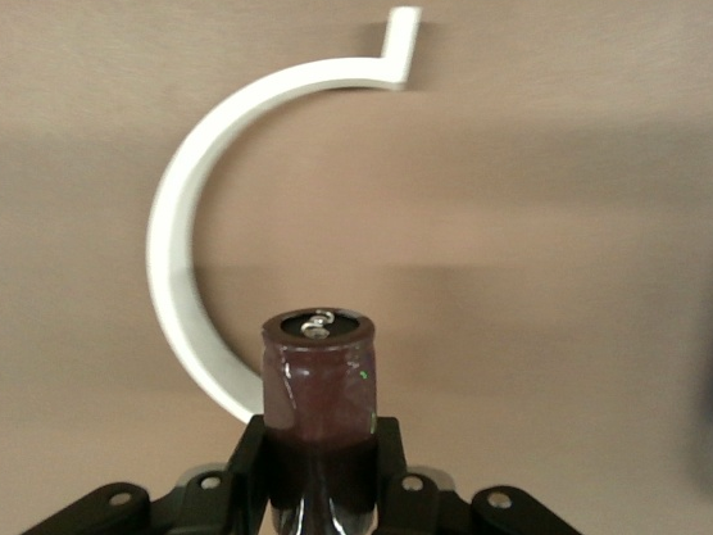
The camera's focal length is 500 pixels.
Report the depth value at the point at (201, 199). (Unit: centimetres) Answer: ~21.5 centimetres
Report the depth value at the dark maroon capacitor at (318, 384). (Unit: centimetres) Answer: ~12.1 centimetres
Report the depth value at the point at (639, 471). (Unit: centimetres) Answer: ~24.4 centimetres
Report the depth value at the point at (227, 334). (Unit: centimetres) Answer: ~23.4 centimetres
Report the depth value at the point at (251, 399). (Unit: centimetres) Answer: ~22.4 centimetres
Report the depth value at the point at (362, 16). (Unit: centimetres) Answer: ~19.0 centimetres
